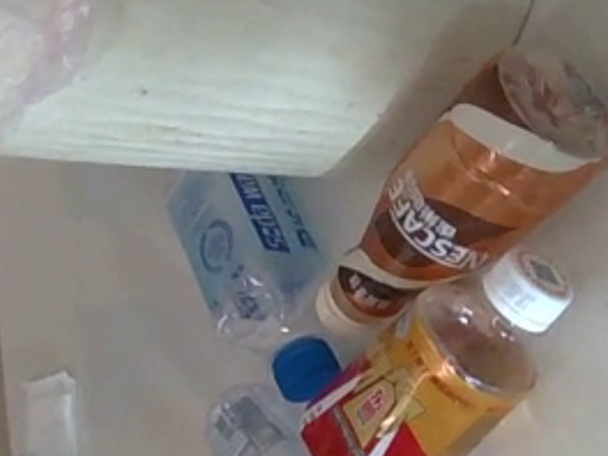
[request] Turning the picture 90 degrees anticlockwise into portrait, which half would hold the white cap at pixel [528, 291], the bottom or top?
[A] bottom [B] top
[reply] [B] top
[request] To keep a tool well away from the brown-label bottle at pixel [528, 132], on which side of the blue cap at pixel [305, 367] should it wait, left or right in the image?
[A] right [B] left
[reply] [B] left
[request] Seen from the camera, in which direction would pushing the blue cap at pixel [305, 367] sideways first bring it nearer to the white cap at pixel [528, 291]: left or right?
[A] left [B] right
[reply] [B] right
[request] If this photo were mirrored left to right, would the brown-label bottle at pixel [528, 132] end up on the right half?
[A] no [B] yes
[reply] [A] no
